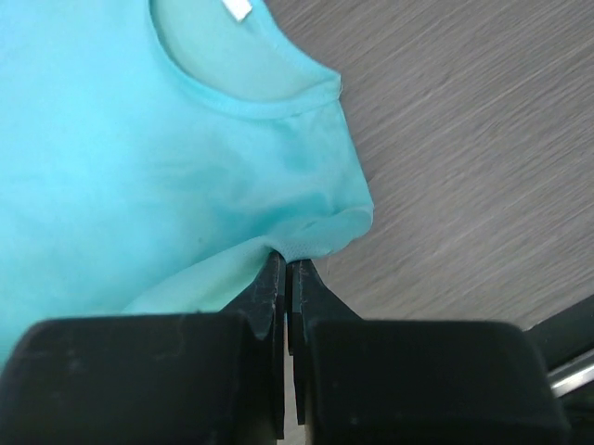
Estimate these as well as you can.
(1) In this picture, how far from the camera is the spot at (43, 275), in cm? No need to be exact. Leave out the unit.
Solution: 31
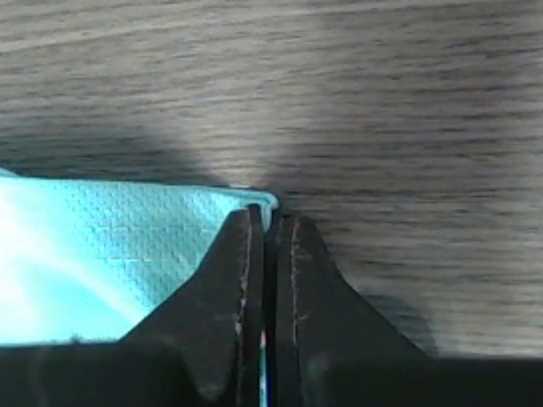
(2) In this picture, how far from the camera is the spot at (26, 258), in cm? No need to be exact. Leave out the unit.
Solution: 17
